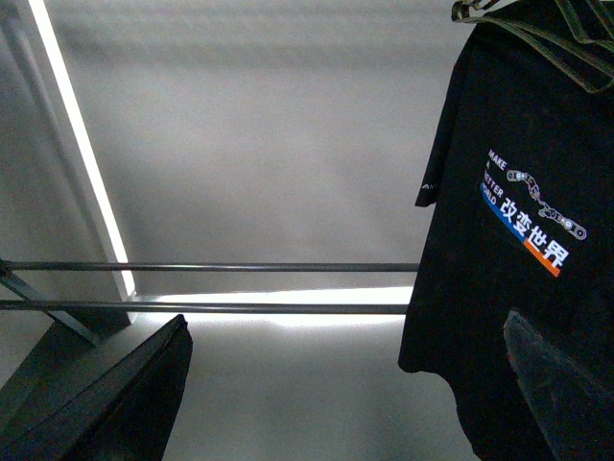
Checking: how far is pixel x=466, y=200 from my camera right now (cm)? It's 65.9 cm away.
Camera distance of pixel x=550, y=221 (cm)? Looks like 49.3 cm.
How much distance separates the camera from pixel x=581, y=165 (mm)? The depth is 443 mm.
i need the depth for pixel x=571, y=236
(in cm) Estimated at 46.2 cm.
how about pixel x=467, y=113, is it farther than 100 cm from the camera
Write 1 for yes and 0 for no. 0
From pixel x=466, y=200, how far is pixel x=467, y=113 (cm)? Close to 14.6 cm.
